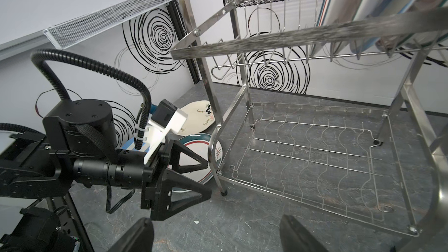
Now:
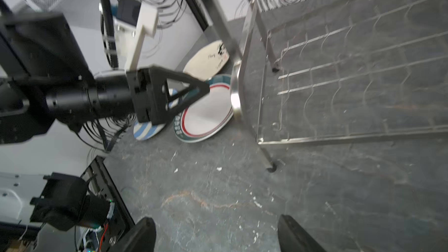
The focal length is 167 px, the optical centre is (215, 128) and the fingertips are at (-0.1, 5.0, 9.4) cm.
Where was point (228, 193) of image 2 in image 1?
[202, 247]
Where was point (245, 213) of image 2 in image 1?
out of view
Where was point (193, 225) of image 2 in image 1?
out of view
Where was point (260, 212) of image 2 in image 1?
out of view
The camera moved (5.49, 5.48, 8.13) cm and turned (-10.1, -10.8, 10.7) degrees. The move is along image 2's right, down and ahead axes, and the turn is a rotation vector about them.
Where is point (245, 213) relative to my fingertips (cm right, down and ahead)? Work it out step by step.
In image 1: out of view, so can't triangulate
Depth ≈ 25.8 cm
Right of the camera ≈ 4.7 cm
Down from the camera ≈ 12.2 cm
From the fingertips = (right, down, depth) − fingertips = (4.7, 12.2, 25.8) − (-0.1, 5.0, 9.4) = (4.8, 7.2, 16.4) cm
Between the fingers? no
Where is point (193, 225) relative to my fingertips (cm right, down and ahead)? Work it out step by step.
In image 1: out of view, so can't triangulate
Depth ≈ 29.2 cm
Right of the camera ≈ -3.9 cm
Down from the camera ≈ 15.8 cm
From the fingertips = (right, down, depth) − fingertips = (-3.9, 15.8, 29.2) − (-0.1, 5.0, 9.4) = (-3.8, 10.8, 19.8) cm
Between the fingers? no
